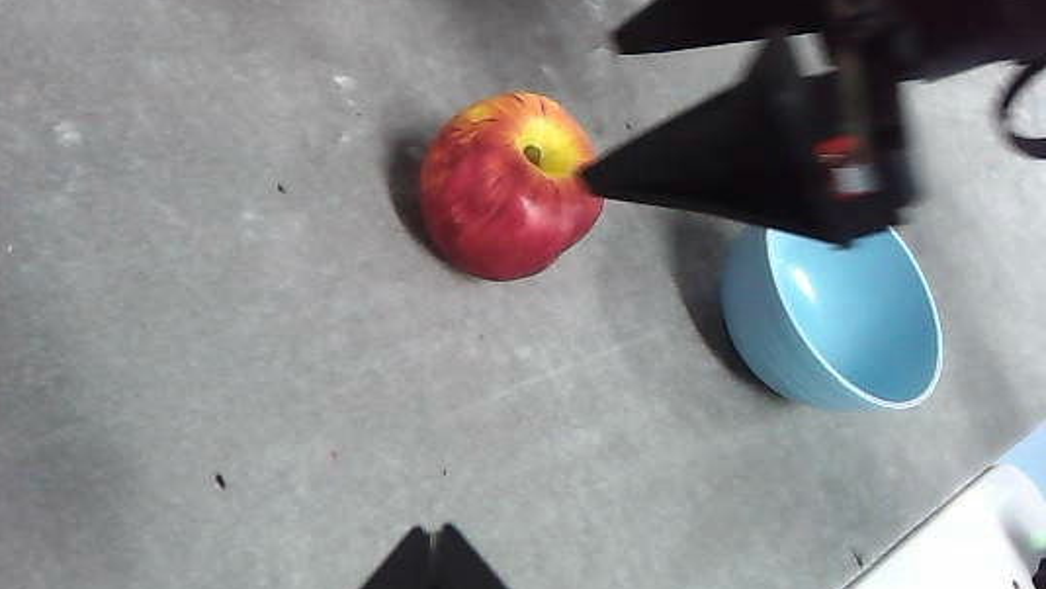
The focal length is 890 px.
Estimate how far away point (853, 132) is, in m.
0.26
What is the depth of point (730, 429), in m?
0.44
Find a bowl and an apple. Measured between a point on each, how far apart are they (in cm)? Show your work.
Bowl: pixel (831, 321), depth ≈ 49.0 cm
Apple: pixel (509, 184), depth ≈ 35.3 cm
Difference across the image ≈ 19.6 cm
Depth difference = 49.0 - 35.3 = 13.7 cm
Straight-line distance = sqrt(difference across the image^2 + depth difference^2) = sqrt(19.6^2 + 13.7^2) = 23.9 cm
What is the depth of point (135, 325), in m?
0.31
